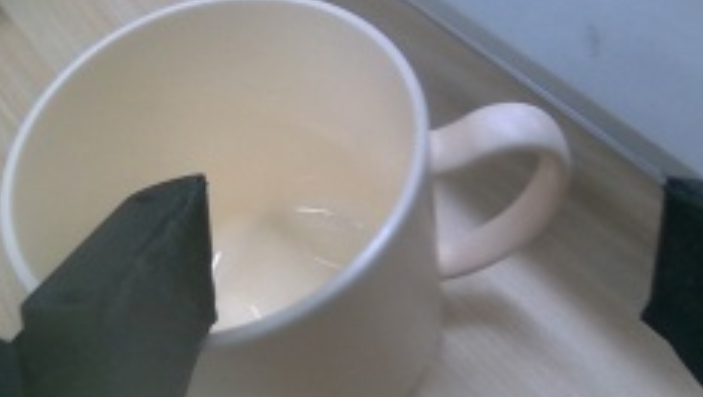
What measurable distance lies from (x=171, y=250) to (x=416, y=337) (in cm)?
9.2

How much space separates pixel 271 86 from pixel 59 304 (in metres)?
0.115

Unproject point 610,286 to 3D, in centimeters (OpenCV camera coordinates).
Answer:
(7.7, 2.6, 19.4)

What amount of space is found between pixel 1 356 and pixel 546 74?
19.2 centimetres

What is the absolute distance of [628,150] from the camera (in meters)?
0.209

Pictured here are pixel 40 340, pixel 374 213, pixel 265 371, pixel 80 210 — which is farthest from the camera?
pixel 374 213

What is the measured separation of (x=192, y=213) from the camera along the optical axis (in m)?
0.089

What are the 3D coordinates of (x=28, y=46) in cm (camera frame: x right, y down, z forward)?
(-13.6, -6.4, 28.0)

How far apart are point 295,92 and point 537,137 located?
0.064m

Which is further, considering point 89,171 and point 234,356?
point 89,171

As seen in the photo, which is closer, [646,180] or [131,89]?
[131,89]

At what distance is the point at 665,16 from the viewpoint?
0.731 ft

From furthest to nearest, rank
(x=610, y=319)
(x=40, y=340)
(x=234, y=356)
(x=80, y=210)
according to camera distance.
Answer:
(x=610, y=319) → (x=80, y=210) → (x=234, y=356) → (x=40, y=340)

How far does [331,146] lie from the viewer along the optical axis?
0.190 m

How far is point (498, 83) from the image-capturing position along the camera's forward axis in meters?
0.237

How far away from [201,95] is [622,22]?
0.484ft

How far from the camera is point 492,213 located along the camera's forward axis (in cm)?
21.1

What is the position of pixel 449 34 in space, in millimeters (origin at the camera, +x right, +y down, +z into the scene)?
(38, -63, 251)

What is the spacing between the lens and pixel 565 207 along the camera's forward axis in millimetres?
208

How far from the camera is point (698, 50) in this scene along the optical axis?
0.214 meters

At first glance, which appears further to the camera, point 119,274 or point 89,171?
point 89,171

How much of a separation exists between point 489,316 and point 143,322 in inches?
5.40

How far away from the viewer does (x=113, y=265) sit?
74 mm
